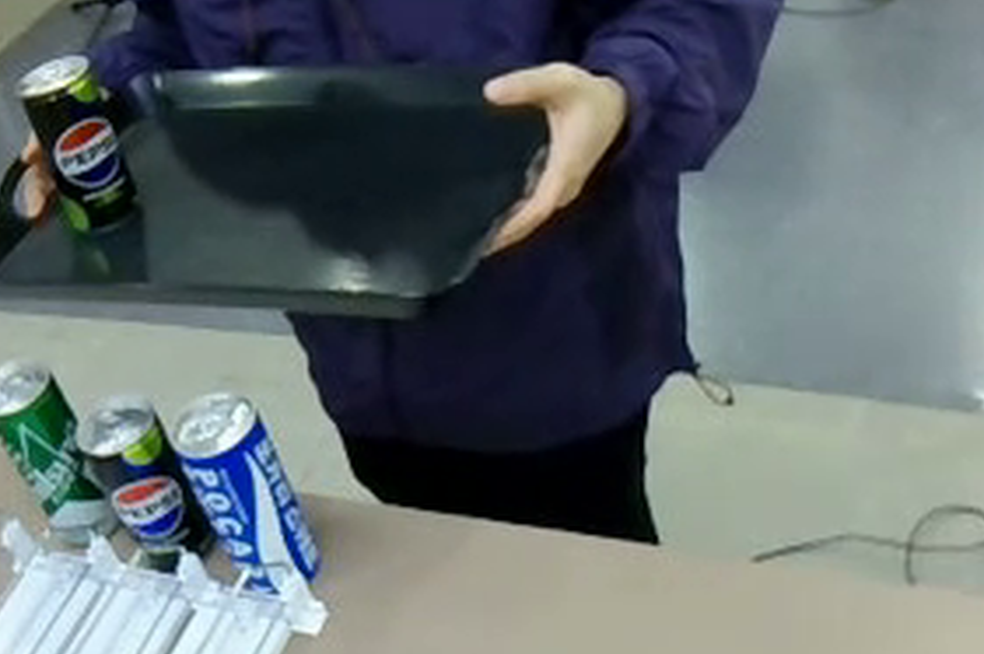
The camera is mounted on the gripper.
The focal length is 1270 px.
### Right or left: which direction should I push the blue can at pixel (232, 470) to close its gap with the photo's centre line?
right

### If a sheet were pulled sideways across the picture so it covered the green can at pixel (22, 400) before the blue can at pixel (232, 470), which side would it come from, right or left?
left

